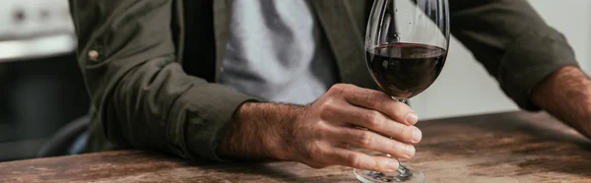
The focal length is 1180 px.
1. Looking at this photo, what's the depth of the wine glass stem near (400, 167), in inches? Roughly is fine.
54
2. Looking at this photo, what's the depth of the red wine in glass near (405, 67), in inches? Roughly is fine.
48
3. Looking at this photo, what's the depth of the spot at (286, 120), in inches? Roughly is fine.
54
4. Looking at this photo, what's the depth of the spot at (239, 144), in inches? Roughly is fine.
55
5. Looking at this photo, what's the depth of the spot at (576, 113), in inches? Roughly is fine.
61
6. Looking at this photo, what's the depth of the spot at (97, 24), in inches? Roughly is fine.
61
